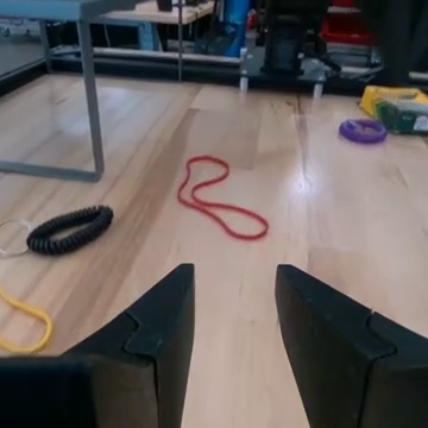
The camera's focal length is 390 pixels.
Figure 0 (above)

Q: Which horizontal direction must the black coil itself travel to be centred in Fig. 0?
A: right
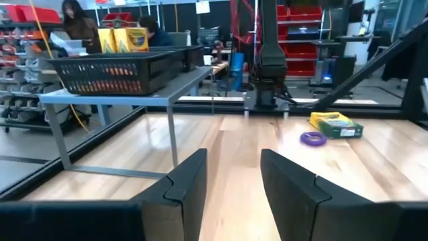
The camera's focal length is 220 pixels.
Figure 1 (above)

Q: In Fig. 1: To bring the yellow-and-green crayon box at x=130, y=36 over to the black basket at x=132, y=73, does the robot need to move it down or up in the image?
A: down
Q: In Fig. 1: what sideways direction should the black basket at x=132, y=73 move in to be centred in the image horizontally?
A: right
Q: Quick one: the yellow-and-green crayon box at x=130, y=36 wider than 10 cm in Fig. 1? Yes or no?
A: no
